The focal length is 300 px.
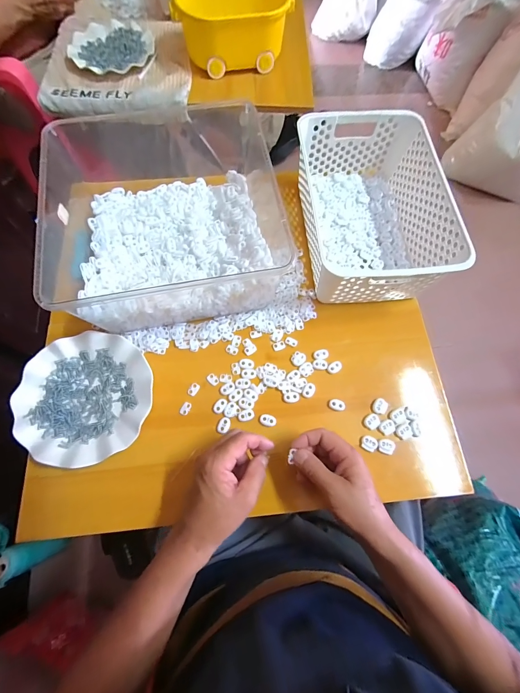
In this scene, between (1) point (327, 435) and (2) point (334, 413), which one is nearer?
(1) point (327, 435)

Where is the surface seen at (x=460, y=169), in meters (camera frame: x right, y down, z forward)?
(0.819, -0.725, 1.244)

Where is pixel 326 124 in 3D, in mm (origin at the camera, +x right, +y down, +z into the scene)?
(110, -367, 503)

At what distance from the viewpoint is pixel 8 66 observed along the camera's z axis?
690 mm

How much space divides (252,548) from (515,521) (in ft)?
1.842

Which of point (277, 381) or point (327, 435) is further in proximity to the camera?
point (277, 381)

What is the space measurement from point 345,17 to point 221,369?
76.73 inches

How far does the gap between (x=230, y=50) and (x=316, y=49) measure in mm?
1411

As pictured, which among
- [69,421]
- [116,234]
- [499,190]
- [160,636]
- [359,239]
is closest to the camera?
[160,636]

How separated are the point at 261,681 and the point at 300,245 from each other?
54.1cm

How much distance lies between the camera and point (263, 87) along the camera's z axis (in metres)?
0.684

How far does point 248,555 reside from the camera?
1.489 feet

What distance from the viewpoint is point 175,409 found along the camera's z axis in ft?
1.419

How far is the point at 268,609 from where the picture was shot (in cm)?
31.1

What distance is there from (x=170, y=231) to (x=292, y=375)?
30.4 centimetres

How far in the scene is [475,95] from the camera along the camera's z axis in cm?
128.2

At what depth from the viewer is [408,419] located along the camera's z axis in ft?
1.427

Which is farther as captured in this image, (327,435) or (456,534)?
(456,534)

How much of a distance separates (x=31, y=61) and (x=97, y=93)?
12.74 inches

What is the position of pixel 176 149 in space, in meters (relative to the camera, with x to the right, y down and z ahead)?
(-0.234, -0.551, 0.851)

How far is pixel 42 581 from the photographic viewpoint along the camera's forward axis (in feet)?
2.721

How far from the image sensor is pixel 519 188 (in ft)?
3.881

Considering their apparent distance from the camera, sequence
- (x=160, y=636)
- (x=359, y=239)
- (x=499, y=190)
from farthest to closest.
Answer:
(x=499, y=190)
(x=359, y=239)
(x=160, y=636)
